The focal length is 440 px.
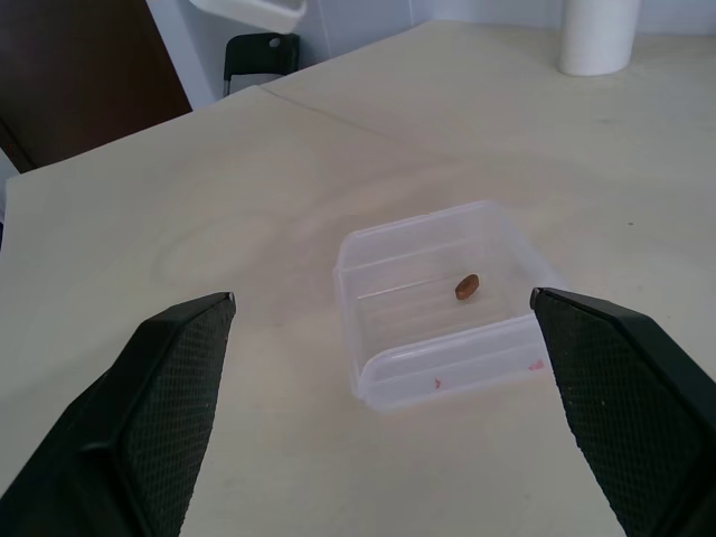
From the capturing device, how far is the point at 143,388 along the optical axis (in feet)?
0.20

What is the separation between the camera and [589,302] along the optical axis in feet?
0.28

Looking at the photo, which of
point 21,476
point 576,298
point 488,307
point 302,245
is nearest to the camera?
point 21,476

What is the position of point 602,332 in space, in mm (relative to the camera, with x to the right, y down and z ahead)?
(45, 12, 75)

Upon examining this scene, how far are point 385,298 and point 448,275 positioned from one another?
0.04 metres

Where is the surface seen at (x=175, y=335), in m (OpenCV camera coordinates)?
(-0.028, 0.011, 0.072)

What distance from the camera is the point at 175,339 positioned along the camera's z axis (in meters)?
0.07

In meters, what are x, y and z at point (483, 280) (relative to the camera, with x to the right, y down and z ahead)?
(0.090, 0.009, 0.289)

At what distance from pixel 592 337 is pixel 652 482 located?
24mm

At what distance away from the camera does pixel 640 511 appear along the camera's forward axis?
0.07 m

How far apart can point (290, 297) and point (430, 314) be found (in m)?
0.11

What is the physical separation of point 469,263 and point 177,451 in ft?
0.83

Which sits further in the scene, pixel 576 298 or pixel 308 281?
pixel 308 281

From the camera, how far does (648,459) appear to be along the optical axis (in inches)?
2.53

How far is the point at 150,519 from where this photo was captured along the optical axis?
0.202 ft

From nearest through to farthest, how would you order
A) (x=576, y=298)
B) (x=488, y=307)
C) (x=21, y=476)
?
1. (x=21, y=476)
2. (x=576, y=298)
3. (x=488, y=307)

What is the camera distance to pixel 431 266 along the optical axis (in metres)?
0.30

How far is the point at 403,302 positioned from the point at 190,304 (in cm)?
21.7

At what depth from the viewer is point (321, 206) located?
0.42m

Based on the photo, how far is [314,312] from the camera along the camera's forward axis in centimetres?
30.8

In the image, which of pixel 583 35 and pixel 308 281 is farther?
pixel 583 35

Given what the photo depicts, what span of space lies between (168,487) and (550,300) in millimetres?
83

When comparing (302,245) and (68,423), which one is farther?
(302,245)
